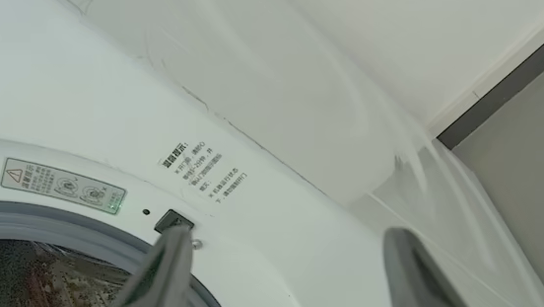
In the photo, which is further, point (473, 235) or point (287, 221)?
point (473, 235)

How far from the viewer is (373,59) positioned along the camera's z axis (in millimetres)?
884

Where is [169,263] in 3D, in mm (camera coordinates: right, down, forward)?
(-21, 22, 96)

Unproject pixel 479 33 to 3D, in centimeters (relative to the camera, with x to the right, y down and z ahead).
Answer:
(35.5, -20.5, 85.4)

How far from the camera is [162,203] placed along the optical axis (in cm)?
34.3

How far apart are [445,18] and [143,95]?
0.696 metres

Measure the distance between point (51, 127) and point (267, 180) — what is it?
133mm

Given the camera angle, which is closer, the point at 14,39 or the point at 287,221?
the point at 14,39

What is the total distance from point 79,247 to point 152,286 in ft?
0.981

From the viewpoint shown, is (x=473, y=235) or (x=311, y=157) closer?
(x=311, y=157)

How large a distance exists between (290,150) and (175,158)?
0.076 metres

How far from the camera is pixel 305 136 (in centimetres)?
37.0

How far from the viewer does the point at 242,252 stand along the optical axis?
1.179ft

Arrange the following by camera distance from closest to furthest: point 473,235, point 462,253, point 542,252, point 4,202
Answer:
1. point 4,202
2. point 462,253
3. point 473,235
4. point 542,252

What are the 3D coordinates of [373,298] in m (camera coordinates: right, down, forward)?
(0.077, 0.110, 0.358)

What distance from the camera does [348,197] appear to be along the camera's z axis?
34.1cm

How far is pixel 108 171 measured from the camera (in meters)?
0.330

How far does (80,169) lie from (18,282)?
1.542 ft

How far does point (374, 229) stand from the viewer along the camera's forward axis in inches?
13.22

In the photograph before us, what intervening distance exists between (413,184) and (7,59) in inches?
15.10

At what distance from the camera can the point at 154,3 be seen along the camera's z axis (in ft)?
1.156

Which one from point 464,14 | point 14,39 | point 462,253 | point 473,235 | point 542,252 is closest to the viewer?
point 14,39

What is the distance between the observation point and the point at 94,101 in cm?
28.6
